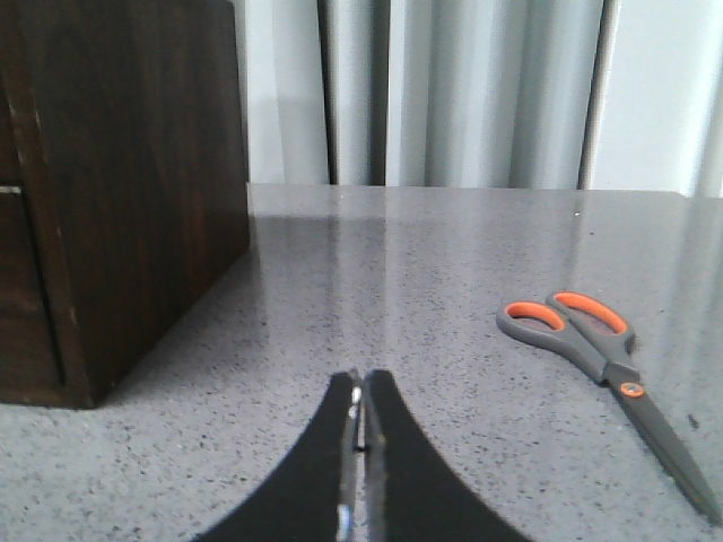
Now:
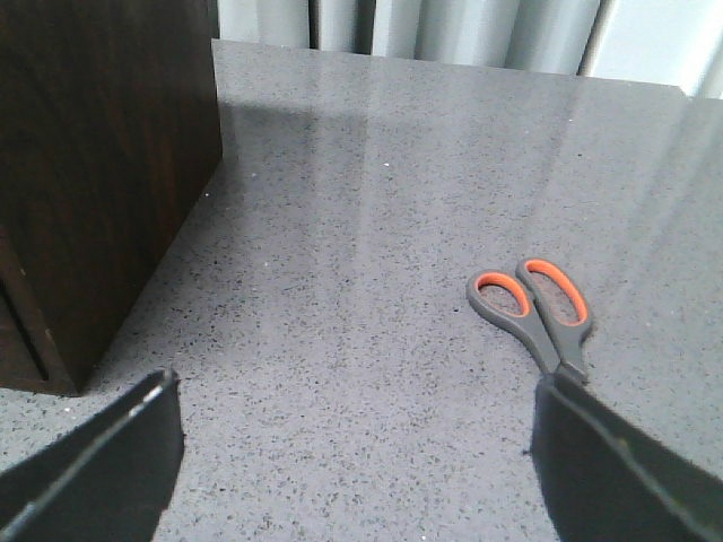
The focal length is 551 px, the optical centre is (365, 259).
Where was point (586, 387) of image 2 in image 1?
[643, 387]
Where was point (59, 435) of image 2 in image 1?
[69, 439]
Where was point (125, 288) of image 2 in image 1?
[151, 316]
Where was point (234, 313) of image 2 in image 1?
[258, 345]
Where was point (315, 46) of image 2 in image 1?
[335, 183]
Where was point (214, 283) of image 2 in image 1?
[238, 325]
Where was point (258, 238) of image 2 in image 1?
[282, 294]
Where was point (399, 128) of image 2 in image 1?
[415, 224]
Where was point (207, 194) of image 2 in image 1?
[234, 269]
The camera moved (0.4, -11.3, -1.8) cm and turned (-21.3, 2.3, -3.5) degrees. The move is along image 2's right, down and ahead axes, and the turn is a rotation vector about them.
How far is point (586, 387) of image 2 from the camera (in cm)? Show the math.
Match in image 1: (643, 387)
Lens distortion: small
With the camera's turn undone = (643, 387) rotated by (21.3, -2.3, 3.5) degrees = (608, 195)
Disparity in y = 195 - 387 = -192 px
Pixels from centre = 195 - 259 = -64 px
Depth = (focal length * move down - pixels from centre * move ahead) / disparity = (551 * (-11.3) - (-64) * (-1.8)) / (-192) = (-6226.3 - 115.2) / (-192) = -6341.5 / (-192) = 33.0 cm
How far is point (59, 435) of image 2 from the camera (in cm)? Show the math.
Match in image 1: (69, 439)
Lens distortion: small
With the camera's turn undone = (69, 439) rotated by (21.3, -2.3, 3.5) degrees = (49, 211)
Disparity in y = 211 - 435 = -224 px
Pixels from centre = 211 - 259 = -48 px
Depth = (focal length * move down - pixels from centre * move ahead) / disparity = (551 * (-11.3) - (-48) * (-1.8)) / (-224) = (-6226.3 - 86.4) / (-224) = -6312.7 / (-224) = 28.2 cm
